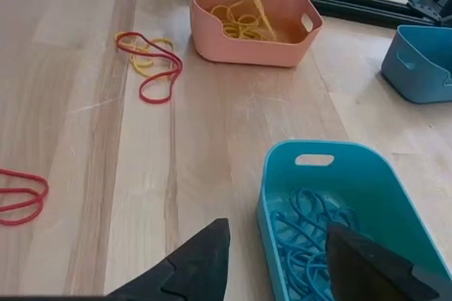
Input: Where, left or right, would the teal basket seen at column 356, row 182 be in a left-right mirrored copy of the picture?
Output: left
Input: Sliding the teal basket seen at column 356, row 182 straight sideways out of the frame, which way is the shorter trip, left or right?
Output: right
